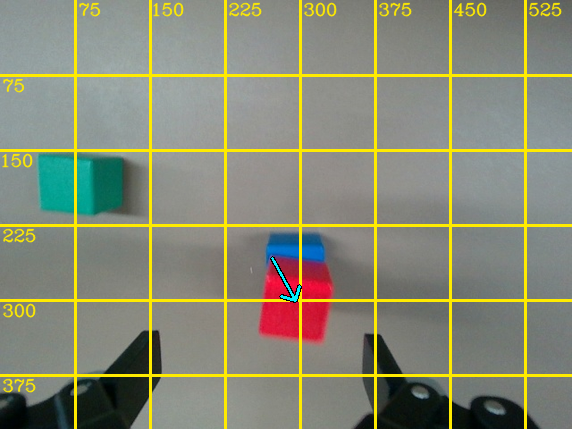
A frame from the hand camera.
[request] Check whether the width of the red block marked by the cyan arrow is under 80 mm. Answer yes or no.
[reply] yes
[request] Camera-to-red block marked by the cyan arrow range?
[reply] It's about 260 mm away.
